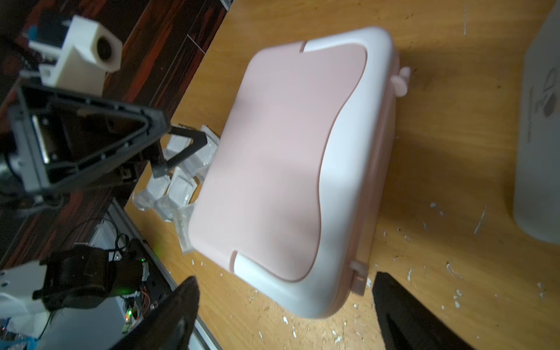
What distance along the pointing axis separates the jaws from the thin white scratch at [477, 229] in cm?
Close to 10 cm.
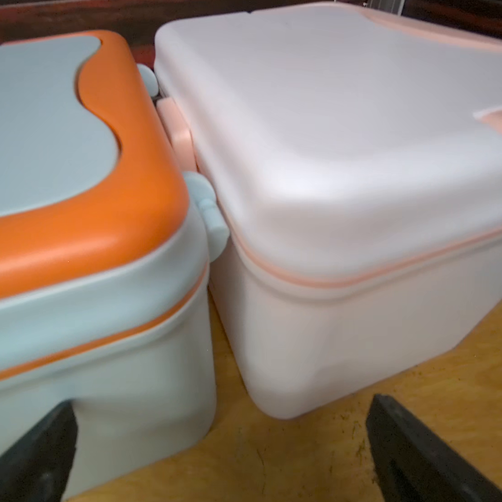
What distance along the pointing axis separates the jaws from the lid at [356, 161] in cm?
Close to 2 cm.
